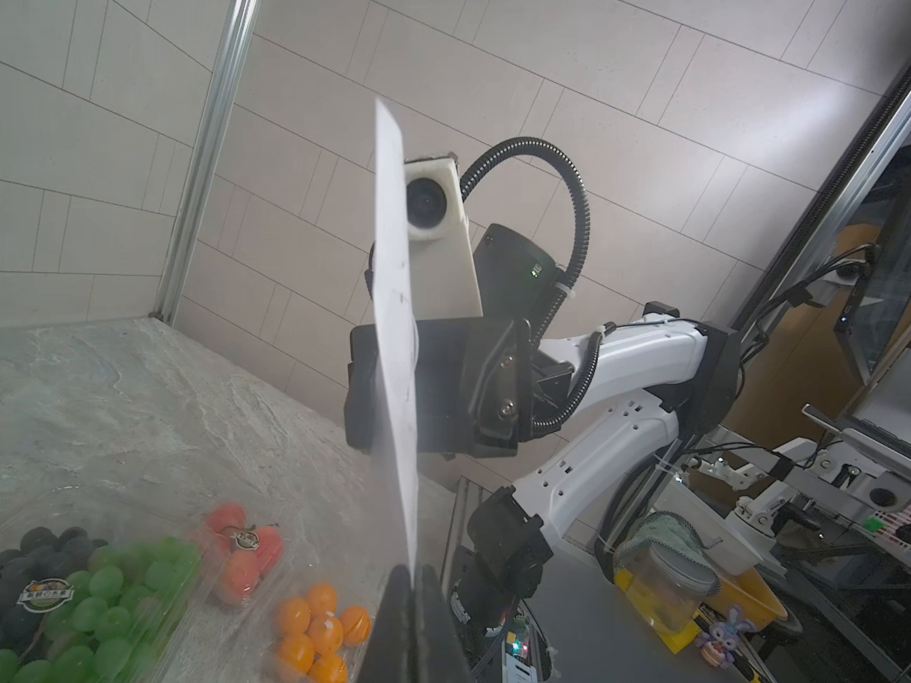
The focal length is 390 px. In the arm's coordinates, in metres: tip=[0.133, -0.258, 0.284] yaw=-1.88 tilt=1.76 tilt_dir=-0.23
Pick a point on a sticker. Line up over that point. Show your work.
Sticker: at (47, 593)
Spot straight below the gripper: below the image
Offset right in the image ~ -0.155 m
Offset up in the image ~ 0.111 m
Image right, in the arm's axes = (cos(yaw), sin(yaw)) = (cos(-1.88), sin(-1.88)) = (-0.304, -0.953)
Image up, in the arm's axes = (-sin(yaw), cos(yaw)) = (0.953, -0.304)
Move = offset right * image right + offset up * image up = -0.155 * (-0.304, -0.953) + 0.111 * (0.953, -0.304) = (0.153, 0.114) m
Target = tip + move = (0.133, -0.258) + (0.153, 0.114) = (0.286, -0.144) m
Distance to move = sqrt(0.153**2 + 0.114**2) = 0.191 m
Lined up to begin with (within 0.02 m)? 0.191 >= 0.02, so no
